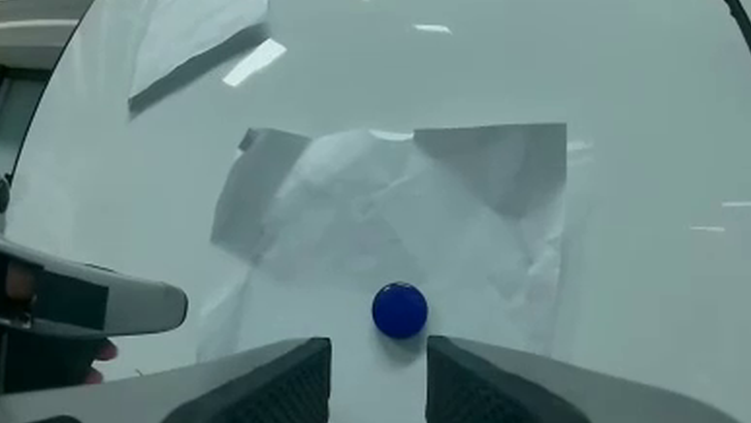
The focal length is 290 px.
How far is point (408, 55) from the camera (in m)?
0.194
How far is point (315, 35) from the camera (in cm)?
22.2
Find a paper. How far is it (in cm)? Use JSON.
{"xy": [402, 206], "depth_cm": 16.4}
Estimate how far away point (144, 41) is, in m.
0.305
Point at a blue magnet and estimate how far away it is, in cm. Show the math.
Location: (402, 311)
Edges: (372, 318), (425, 304)
Apparent span = sqrt((425 - 372)^2 + (318 - 304)^2) = 55 px
Physical span: about 2.9 cm
Depth = focal length * physical span / apparent span = 290 * 2.9 / 55 = 15.3 cm
